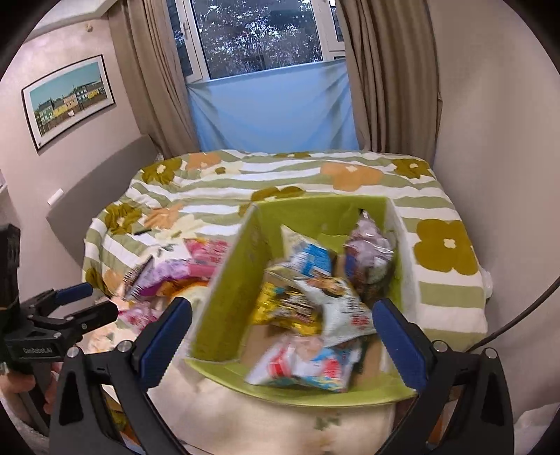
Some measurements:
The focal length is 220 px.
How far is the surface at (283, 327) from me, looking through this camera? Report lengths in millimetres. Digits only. 321
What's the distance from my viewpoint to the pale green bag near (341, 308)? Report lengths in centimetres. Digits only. 23.6
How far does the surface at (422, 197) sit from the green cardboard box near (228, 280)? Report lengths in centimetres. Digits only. 84.8
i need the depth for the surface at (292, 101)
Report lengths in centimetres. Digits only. 127.7
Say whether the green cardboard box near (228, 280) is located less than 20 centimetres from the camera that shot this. No.
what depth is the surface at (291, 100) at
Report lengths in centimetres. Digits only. 127.6
